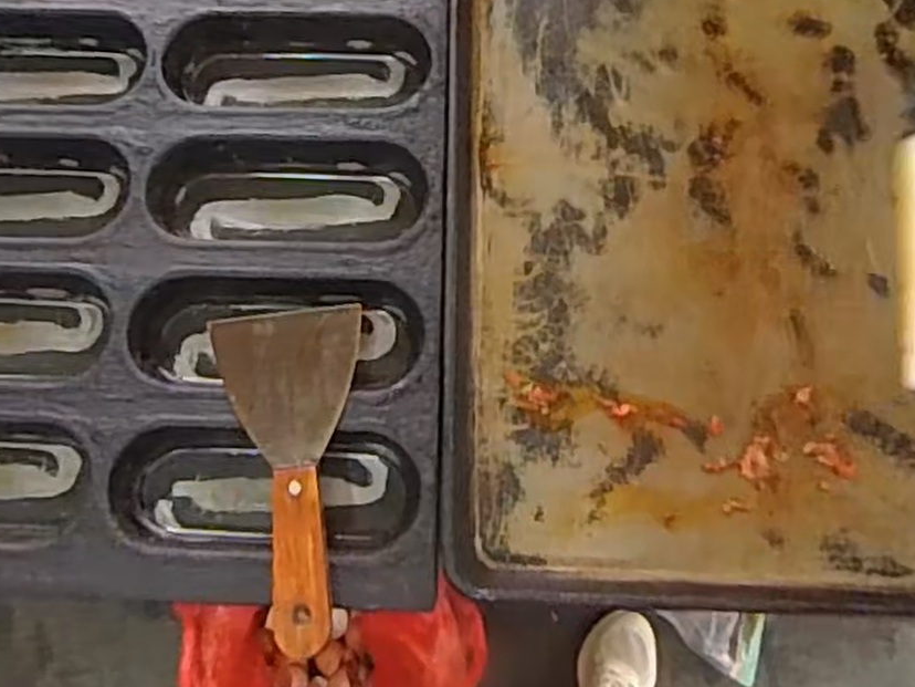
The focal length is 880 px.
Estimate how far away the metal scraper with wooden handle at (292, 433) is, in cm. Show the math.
Endpoints: (290, 310), (290, 663)
True span ≈ 20.5 cm
Span in pixels = 663 - 310 = 353 px
Distance = focal length * true span / span in pixels = 880 * 20.5 / 353 = 51.1 cm
